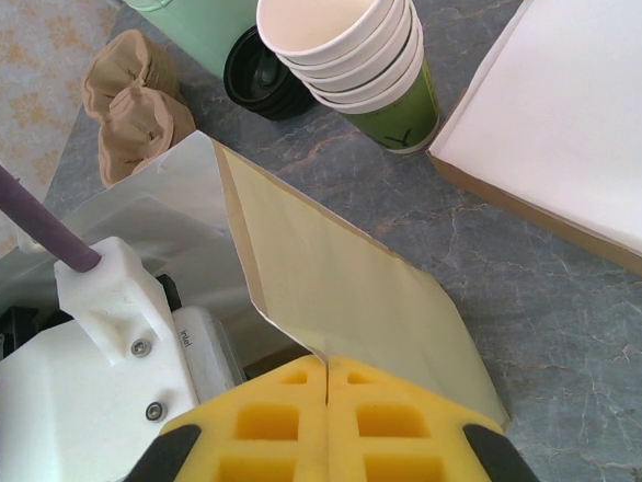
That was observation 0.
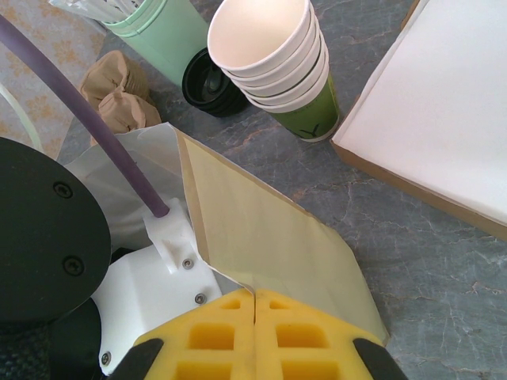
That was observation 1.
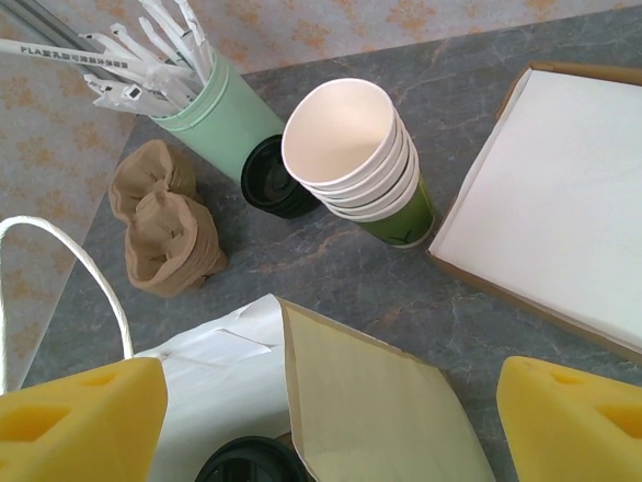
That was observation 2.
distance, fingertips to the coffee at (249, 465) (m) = 0.238
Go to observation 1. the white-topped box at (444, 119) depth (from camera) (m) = 0.279
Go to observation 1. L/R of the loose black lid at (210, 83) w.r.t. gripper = left
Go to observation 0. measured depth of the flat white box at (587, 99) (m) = 0.284
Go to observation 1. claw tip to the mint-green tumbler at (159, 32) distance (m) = 0.403
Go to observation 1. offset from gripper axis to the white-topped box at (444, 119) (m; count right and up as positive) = (+0.170, +0.006)
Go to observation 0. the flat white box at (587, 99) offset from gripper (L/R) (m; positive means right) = +0.172
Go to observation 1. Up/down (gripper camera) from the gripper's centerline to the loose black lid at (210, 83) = up
